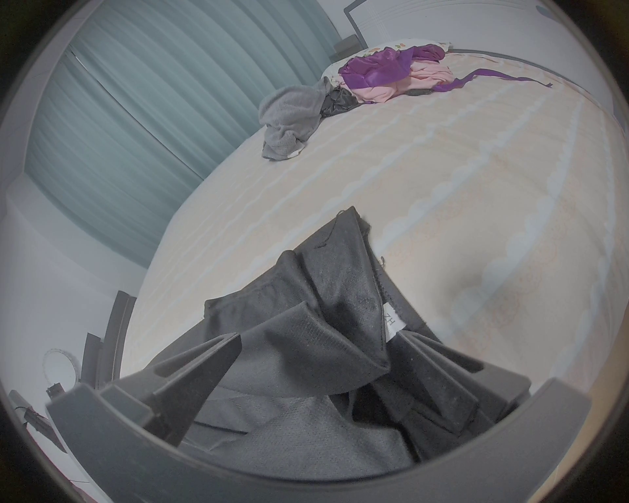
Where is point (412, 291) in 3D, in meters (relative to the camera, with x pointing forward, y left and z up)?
(0.102, -0.066, -0.026)

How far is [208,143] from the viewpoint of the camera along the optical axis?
1.138 m

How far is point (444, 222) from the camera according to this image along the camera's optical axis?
11.0 cm

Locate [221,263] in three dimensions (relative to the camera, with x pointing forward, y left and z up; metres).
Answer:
(0.247, 0.146, -0.018)

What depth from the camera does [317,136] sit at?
320 mm

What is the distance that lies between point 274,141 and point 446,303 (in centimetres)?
36.4

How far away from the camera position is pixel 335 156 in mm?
234

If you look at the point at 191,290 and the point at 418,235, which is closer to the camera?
the point at 418,235

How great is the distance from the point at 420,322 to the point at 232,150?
1.673 metres

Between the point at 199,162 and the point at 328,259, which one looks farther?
the point at 199,162

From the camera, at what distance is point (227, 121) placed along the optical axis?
1065 mm

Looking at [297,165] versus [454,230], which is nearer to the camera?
[454,230]

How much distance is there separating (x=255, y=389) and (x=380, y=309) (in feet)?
0.364

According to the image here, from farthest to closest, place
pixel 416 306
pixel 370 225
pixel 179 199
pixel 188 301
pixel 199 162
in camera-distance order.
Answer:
pixel 179 199 → pixel 199 162 → pixel 188 301 → pixel 370 225 → pixel 416 306

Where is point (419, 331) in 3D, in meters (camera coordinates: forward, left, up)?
(0.087, -0.064, -0.048)

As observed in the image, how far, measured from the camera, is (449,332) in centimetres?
7.7

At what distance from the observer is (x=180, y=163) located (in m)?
1.151

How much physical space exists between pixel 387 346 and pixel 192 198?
1243 millimetres

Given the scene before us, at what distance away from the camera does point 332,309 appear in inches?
4.41

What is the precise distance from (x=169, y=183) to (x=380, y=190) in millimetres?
1875

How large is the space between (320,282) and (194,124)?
5.463ft

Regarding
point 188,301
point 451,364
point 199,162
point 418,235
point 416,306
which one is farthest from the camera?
point 199,162

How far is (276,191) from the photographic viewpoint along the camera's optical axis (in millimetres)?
268
